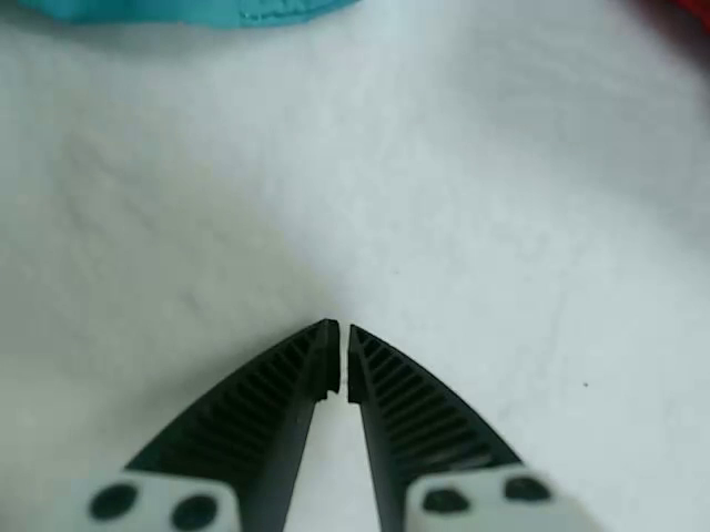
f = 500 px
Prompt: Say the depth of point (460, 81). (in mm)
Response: 131 mm

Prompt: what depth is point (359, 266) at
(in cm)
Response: 12.9 cm

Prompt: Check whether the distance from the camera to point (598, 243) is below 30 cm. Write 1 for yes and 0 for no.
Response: 1

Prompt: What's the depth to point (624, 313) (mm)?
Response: 142 mm

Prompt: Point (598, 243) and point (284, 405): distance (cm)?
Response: 9.7 cm

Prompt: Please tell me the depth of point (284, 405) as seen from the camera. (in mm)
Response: 97 mm

